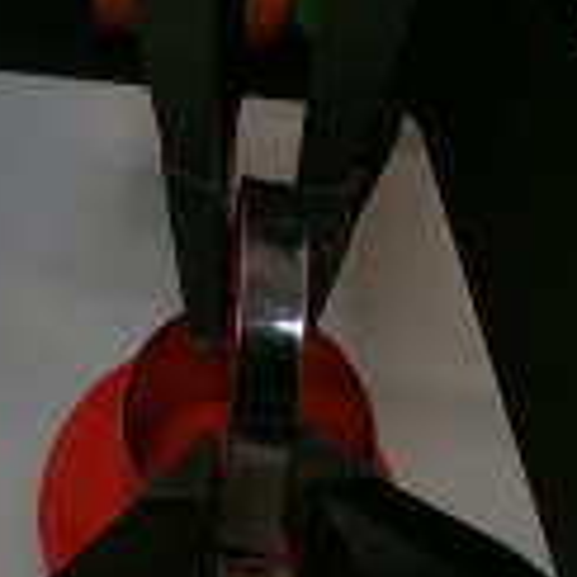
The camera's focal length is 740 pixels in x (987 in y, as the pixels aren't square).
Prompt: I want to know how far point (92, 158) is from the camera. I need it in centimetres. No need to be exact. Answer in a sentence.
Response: Its depth is about 25 centimeters.

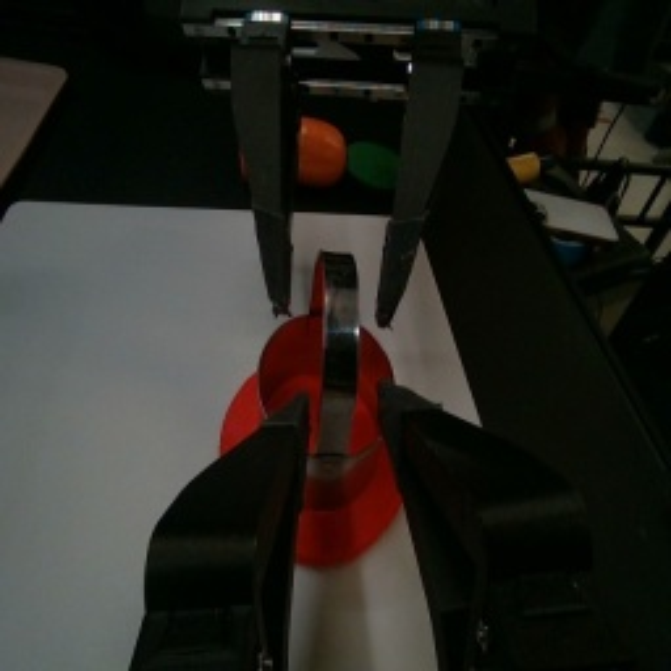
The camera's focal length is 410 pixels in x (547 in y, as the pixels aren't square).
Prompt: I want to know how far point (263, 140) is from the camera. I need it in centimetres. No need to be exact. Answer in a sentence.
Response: Its depth is about 16 centimeters.

